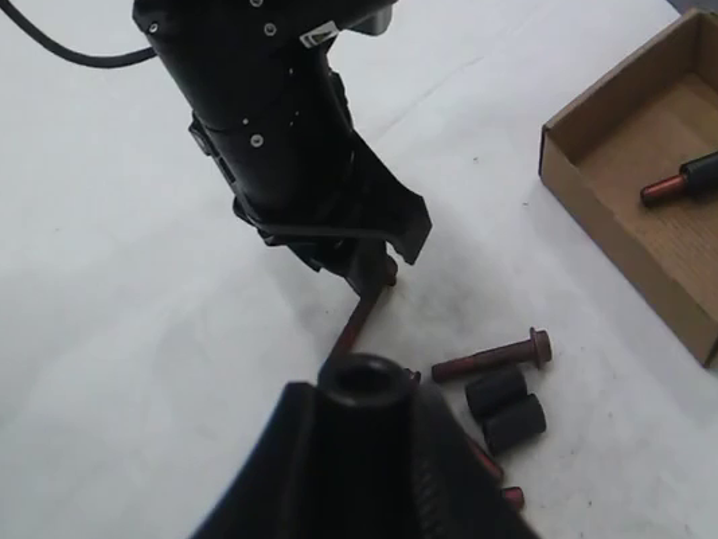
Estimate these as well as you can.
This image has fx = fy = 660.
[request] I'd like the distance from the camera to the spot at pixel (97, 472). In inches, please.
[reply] I'd say 16.1 inches.
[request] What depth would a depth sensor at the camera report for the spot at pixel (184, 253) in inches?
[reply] 17.9 inches, roughly.
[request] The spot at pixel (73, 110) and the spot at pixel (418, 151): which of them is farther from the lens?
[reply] I'd go with the spot at pixel (73, 110).
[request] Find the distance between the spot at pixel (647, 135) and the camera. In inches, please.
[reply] Estimated at 16.7 inches.
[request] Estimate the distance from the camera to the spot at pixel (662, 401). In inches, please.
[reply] 13.9 inches or so.
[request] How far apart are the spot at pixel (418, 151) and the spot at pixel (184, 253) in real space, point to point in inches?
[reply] The distance is about 6.7 inches.
